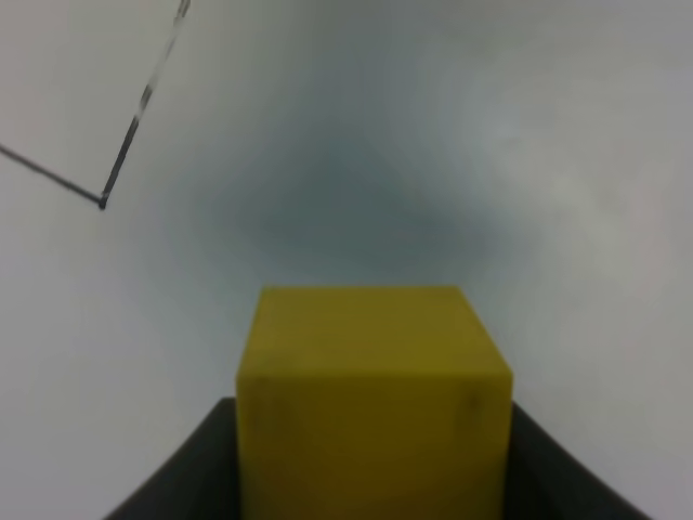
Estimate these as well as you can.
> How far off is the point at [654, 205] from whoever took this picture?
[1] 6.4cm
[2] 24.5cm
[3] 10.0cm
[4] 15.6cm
2
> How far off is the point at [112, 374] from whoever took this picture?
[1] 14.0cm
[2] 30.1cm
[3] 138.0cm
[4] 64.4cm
2
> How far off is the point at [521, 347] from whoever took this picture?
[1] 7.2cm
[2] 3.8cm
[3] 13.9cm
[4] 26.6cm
4
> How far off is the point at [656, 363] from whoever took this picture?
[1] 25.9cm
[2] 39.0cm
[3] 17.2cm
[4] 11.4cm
1
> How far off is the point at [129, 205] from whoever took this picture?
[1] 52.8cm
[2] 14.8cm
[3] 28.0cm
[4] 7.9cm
3
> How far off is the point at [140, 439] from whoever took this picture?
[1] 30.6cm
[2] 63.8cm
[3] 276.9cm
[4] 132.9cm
1
